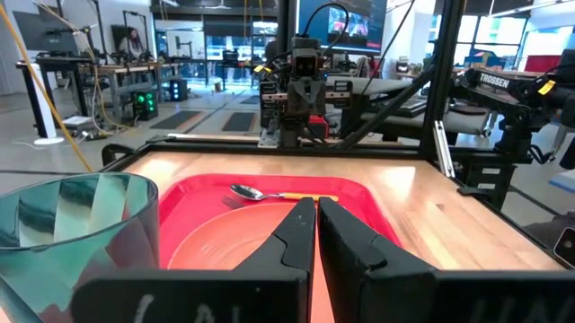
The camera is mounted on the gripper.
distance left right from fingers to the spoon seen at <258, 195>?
2.7 in to the left, more or less.
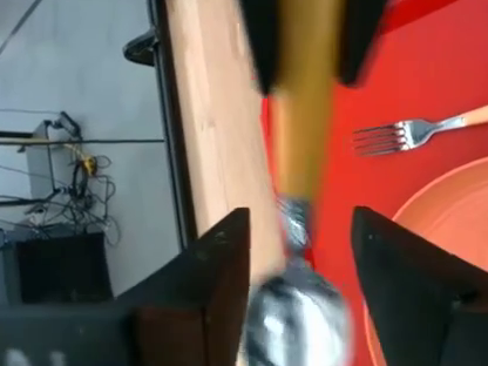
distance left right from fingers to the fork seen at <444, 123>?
4.8 in to the right, more or less.
